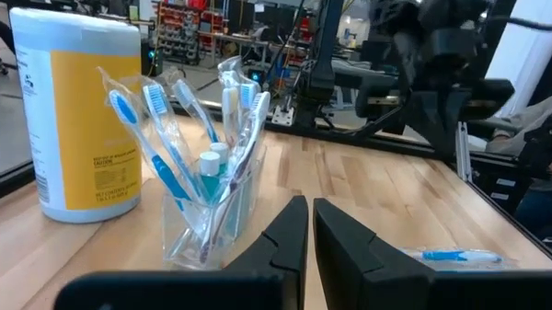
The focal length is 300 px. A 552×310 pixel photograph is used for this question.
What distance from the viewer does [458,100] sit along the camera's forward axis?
0.362 metres

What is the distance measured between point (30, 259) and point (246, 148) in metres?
0.245

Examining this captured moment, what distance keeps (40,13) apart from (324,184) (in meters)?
0.456

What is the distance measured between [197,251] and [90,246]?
122 millimetres

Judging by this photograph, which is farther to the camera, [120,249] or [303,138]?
[303,138]

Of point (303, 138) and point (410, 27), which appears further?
point (303, 138)

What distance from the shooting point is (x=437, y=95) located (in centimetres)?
37.2

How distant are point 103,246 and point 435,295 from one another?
0.378 meters

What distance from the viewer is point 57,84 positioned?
29.3 centimetres

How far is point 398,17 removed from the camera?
1.390 ft

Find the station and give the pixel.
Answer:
[203, 205]

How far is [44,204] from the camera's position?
1.158 feet

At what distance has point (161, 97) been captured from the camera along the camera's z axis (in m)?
0.323

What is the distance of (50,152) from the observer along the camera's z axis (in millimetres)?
325

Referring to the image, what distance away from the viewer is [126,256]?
32.7cm

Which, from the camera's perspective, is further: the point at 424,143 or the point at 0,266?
the point at 424,143

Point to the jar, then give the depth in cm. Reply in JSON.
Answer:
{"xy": [74, 113], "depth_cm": 30.8}

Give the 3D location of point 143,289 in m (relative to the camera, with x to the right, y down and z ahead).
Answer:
(-0.016, 0.016, 0.036)

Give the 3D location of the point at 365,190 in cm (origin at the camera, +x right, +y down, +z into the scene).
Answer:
(17.0, 6.8, 55.9)
